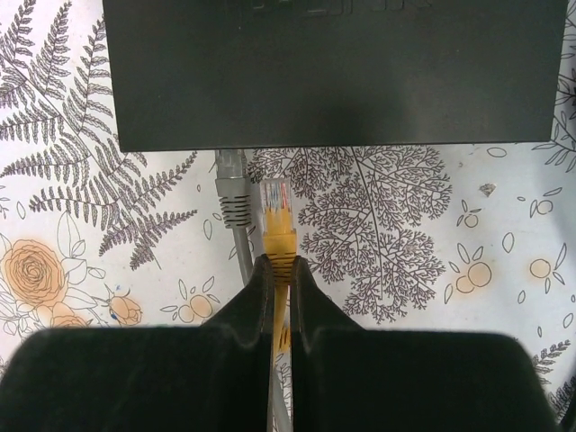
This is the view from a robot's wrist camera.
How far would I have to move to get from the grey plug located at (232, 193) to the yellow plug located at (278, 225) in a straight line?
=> about 2.5 centimetres
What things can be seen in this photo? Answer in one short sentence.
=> A black box, a grey cable and a yellow cable with plugs, and black gripper fingers are seen over a surface printed with plants.
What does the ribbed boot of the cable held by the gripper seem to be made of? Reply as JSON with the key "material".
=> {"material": "plastic"}
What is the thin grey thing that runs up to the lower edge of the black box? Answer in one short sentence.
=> It is a network cable with a plug on its end.
